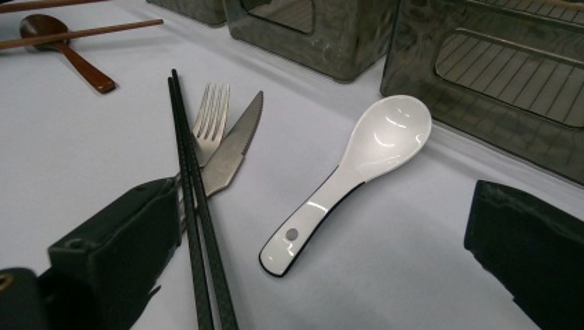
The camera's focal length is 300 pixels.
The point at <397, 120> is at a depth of 18.4 centimeters.
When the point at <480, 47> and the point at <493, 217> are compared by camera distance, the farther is the point at <480, 47>.
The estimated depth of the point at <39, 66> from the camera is 29.5 centimeters.
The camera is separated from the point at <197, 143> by 20.1 centimeters.
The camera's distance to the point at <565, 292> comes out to 6.2 centimeters.
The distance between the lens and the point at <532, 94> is 21.5 centimeters.
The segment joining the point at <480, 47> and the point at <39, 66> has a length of 41.7 centimeters.
